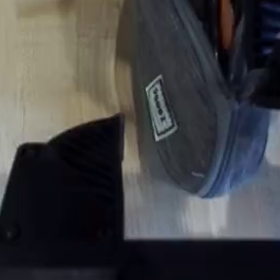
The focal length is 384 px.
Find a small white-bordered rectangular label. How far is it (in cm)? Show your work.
Location: (157, 108)
Endpoints: (150, 82), (167, 136)
Span in the image = sqrt((167 - 150)^2 + (136 - 82)^2) = 57 px
Real span ≈ 3.6 cm
Distance from the camera = focal length * real span / span in the image = 384 * 3.6 / 57 = 24.3 cm
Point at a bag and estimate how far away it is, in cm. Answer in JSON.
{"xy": [183, 81], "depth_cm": 22.7}
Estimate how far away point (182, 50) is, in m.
0.224
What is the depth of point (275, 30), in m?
0.177
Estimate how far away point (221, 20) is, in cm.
22.9
